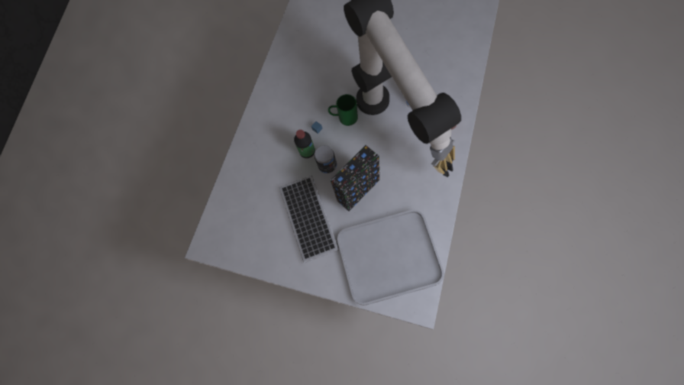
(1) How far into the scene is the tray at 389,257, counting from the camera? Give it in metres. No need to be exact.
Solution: Estimated at 1.4 metres.
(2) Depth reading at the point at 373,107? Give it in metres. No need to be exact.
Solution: About 1.6 metres.
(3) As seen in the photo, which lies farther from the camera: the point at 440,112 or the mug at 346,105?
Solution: The mug at 346,105 sits farther back.
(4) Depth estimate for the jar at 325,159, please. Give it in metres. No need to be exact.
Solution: Depth: 1.4 metres.
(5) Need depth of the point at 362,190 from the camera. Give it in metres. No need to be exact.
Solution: Roughly 1.4 metres.
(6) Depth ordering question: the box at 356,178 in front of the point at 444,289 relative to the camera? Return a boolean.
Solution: true
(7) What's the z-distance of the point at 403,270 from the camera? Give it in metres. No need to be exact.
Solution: That's 1.4 metres.
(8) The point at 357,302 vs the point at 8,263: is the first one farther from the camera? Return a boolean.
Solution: false
